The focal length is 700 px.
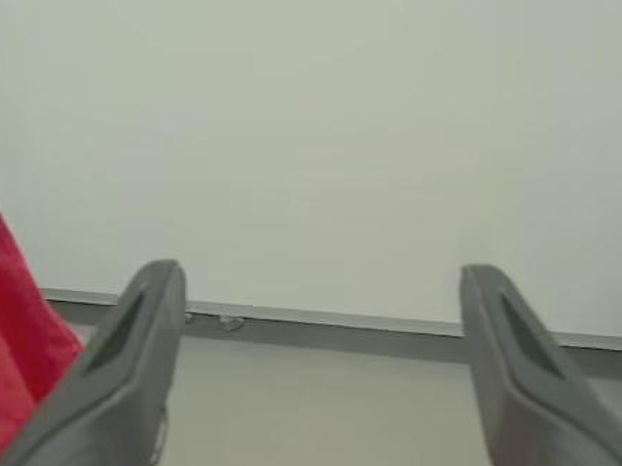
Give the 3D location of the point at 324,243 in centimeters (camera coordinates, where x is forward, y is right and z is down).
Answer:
(89.1, 1.6, 1.4)

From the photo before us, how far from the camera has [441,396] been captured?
2.914 feet

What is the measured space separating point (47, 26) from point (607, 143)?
673 mm

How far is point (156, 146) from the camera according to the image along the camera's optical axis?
2.930 ft

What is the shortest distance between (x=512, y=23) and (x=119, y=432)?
0.706 m

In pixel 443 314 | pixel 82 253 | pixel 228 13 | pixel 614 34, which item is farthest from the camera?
pixel 82 253

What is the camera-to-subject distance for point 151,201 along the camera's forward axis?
0.936 metres

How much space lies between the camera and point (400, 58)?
2.476ft

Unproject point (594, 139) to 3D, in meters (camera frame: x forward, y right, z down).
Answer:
(0.739, 0.299, -0.099)

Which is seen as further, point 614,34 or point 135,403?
point 614,34

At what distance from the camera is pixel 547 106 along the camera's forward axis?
2.415 ft

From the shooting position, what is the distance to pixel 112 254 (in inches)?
39.41

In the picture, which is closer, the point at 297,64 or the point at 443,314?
the point at 297,64

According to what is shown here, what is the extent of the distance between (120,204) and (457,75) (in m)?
0.486

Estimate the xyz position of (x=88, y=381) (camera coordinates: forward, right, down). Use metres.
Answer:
(0.085, -0.027, 0.018)

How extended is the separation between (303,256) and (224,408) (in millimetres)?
224

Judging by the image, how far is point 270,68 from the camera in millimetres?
801

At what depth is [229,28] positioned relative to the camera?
791mm

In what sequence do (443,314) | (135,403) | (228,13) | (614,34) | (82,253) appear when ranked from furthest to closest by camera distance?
(82,253) → (443,314) → (228,13) → (614,34) → (135,403)

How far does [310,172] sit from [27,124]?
40.1 cm

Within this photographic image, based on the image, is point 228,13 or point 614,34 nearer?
point 614,34

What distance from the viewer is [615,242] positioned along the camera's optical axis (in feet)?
2.578

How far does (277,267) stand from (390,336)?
0.205 metres
